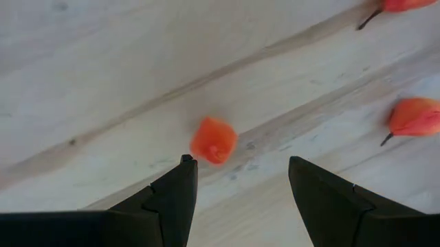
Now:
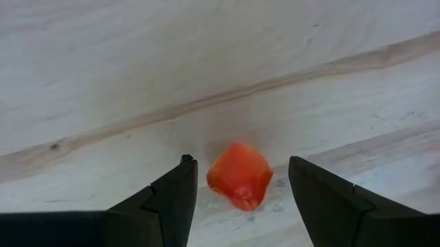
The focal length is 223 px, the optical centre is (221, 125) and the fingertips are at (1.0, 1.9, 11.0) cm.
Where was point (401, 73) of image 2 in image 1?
[326, 46]
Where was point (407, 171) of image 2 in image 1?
[349, 122]
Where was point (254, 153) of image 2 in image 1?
[223, 123]
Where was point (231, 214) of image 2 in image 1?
[217, 176]
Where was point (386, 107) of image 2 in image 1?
[321, 73]
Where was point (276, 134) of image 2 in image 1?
[240, 106]
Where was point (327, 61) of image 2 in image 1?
[266, 45]
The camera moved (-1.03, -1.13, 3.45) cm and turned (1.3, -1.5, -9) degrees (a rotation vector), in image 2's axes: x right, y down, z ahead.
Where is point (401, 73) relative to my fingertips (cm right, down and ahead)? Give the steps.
Match in image 1: (326, 46)
Lens distortion: small
Without the rotation = (326, 46) rotated by (-1.3, 1.5, 9) degrees = (343, 69)
Disparity in x = 343 - 401 = -58 px
Pixels from centre = 343 - 221 = 122 px
Depth = (focal length * move right - pixels from centre * move ahead) / disparity = (223 * (-1.03) - 122 * 3.45) / (-58) = (-229.69 - 420.9) / (-58) = -650.59 / (-58) = 11.2 cm
Right of the camera ~ 9.2 cm
Down from the camera ~ -2.7 cm
Offset = (right, down, depth) - fingertips = (9.2, -2.7, 11.2) - (1.0, 1.9, 11.0) = (8.2, -4.6, 0.2) cm
Between the fingers? no
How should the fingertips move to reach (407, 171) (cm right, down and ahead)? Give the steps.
Match in image 1: (349, 122)
Lens distortion: small
Without the rotation = (349, 122) rotated by (-1.3, 1.5, 9) degrees = (355, 148)
Disparity in x = 355 - 407 = -52 px
Pixels from centre = 355 - 221 = 134 px
Depth = (focal length * move right - pixels from centre * move ahead) / disparity = (223 * (-1.03) - 134 * 3.45) / (-52) = (-229.69 - 462.3) / (-52) = -691.99 / (-52) = 13.3 cm
Right of the camera = (x - centre x) * depth / focal length = (407 - 221) * 13.3 / 223 = 11.1 cm
Down from the camera = (y - centre y) * depth / focal length = (171 - 125) * 13.3 / 223 = 2.7 cm
Offset = (right, down, depth) - fingertips = (11.1, 2.7, 13.3) - (1.0, 1.9, 11.0) = (10.1, 0.8, 2.3) cm
Between the fingers? no
